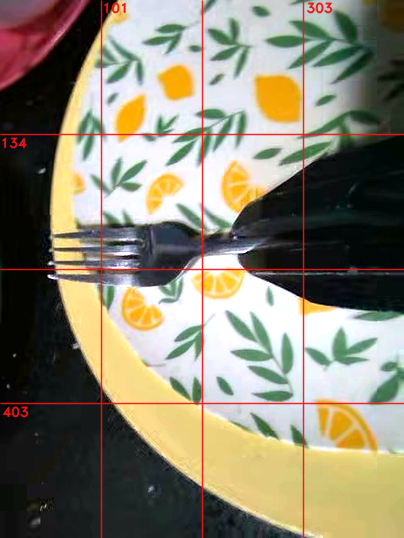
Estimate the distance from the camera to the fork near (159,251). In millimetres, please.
116mm

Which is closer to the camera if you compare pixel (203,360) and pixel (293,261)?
pixel (293,261)

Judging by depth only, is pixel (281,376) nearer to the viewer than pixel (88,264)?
yes

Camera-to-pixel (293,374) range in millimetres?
102mm

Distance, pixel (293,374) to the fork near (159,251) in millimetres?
58mm

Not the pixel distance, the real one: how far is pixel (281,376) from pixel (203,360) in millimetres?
27mm

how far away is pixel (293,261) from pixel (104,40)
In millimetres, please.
134mm

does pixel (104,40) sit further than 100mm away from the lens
yes

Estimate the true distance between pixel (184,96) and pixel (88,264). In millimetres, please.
75mm

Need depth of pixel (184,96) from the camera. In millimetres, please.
128mm

